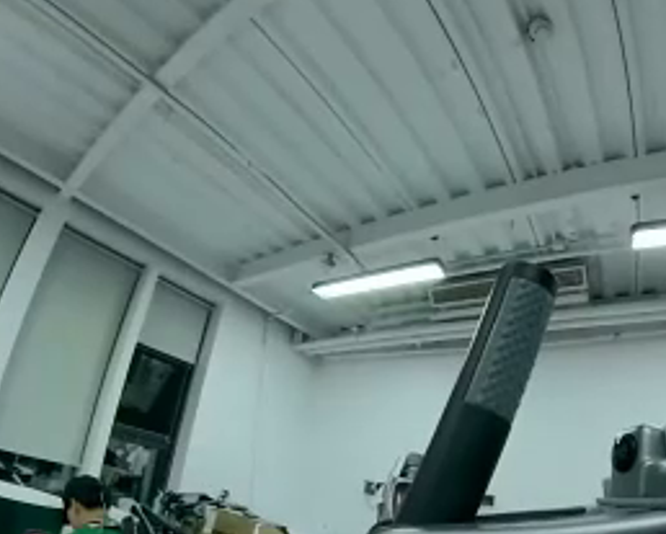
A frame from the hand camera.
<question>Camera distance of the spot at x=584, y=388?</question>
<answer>approx. 2852 millimeters</answer>
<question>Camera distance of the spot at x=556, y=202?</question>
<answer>approx. 2166 millimeters</answer>
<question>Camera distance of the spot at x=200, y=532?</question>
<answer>approx. 2405 millimeters</answer>
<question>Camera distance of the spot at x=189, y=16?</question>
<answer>approx. 1798 millimeters</answer>
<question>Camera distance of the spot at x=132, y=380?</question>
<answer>approx. 3162 millimeters</answer>
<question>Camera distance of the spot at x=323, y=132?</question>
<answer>approx. 2373 millimeters</answer>
